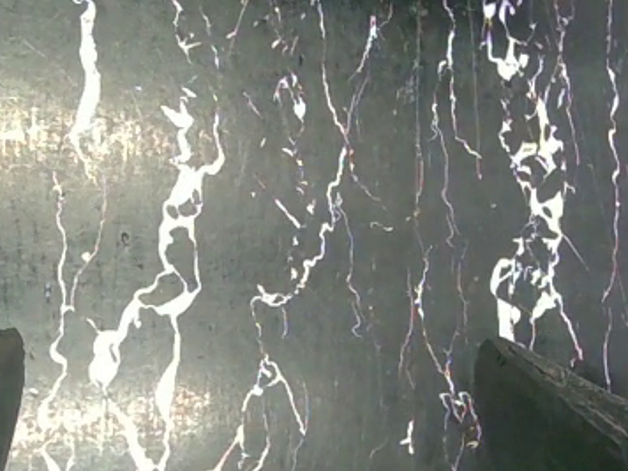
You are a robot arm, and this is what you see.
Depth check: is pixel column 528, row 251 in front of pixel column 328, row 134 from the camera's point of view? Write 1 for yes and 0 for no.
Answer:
0
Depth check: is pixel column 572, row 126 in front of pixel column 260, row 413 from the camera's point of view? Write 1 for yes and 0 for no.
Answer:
0
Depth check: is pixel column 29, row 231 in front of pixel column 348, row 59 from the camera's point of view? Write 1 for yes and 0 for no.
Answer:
1
